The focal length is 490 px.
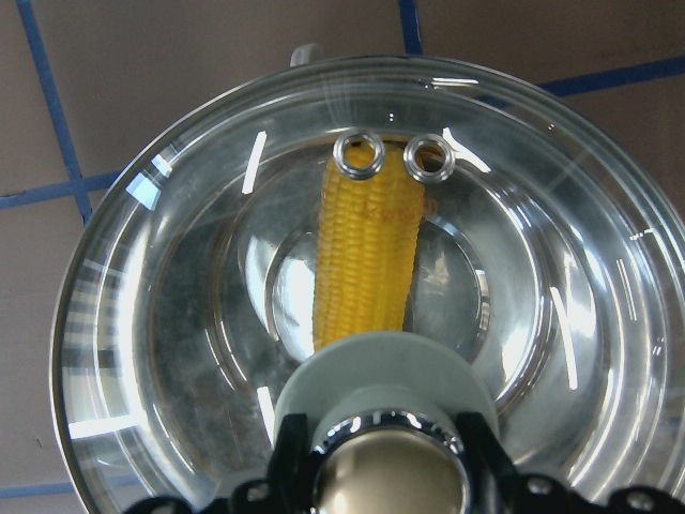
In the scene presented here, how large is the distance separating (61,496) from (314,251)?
0.33 m

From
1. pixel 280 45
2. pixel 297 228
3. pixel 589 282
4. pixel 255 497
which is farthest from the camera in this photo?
pixel 280 45

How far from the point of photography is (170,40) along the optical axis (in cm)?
31.2

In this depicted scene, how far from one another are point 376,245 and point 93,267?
0.12m

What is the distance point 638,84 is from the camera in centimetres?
29.0

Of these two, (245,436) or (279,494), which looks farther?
(245,436)

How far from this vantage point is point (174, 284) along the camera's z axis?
22.8 centimetres

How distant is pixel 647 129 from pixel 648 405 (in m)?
0.18

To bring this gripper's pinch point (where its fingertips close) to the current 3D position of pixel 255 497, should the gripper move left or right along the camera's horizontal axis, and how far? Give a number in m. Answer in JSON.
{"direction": "left", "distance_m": 0.031}

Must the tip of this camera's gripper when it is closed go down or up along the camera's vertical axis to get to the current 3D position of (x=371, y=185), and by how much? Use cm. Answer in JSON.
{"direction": "up", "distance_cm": 9.1}

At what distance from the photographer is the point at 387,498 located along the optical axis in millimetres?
121

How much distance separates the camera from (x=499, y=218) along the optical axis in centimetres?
24.7

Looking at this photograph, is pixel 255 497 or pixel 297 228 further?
pixel 297 228

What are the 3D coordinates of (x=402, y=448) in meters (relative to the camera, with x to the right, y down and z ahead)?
(0.014, 0.049, 0.124)

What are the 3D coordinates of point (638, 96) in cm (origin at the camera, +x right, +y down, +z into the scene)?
(17.2, -9.3, 29.2)

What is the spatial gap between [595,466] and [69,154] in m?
0.36

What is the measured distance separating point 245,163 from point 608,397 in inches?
7.14

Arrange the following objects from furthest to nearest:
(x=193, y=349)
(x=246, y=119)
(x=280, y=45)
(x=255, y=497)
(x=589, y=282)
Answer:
(x=280, y=45) > (x=193, y=349) > (x=589, y=282) > (x=246, y=119) > (x=255, y=497)

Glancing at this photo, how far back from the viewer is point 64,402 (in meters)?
0.20

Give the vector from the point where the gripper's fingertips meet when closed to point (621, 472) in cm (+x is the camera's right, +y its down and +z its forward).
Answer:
(10.0, 2.9, 4.0)

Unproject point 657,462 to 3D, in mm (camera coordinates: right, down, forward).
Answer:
(123, 83, 195)

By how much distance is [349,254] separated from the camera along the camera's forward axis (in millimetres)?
242

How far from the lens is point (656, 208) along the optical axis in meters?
0.18

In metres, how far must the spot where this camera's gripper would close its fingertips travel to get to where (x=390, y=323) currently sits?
0.10

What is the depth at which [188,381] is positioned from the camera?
0.792 feet

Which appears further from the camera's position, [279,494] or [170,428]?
[170,428]

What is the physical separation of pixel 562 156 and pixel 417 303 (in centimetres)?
12.1
